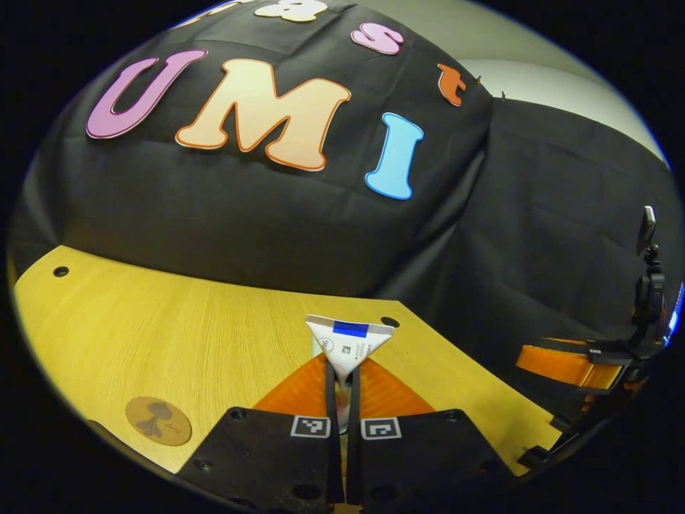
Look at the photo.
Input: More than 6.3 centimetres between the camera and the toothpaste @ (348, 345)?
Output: yes
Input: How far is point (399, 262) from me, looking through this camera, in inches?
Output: Its depth is about 28.2 inches.
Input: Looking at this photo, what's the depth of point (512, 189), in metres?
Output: Depth: 0.584 metres.
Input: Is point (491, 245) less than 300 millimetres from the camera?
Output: no
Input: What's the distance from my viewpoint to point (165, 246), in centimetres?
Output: Looks like 41.0 centimetres.
